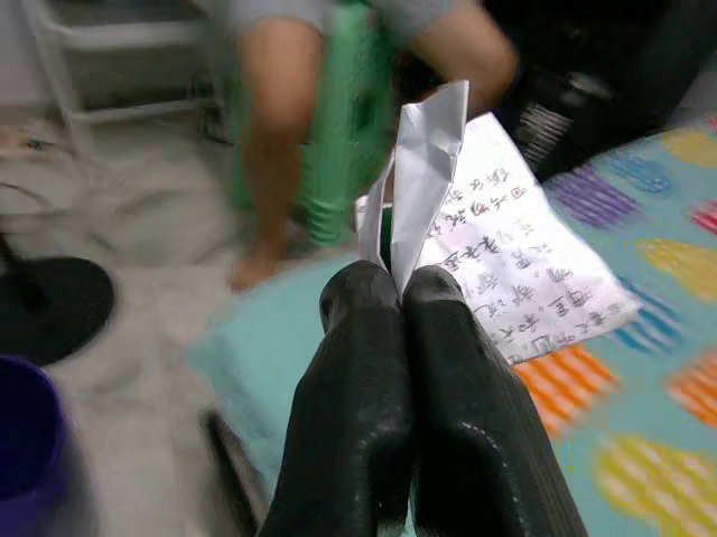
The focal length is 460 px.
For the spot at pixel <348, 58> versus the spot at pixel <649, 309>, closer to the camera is the spot at pixel <649, 309>.
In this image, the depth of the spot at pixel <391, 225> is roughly 0.107 m.
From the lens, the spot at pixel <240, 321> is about 0.416 m away.
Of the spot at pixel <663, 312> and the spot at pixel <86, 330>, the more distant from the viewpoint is the spot at pixel <86, 330>.
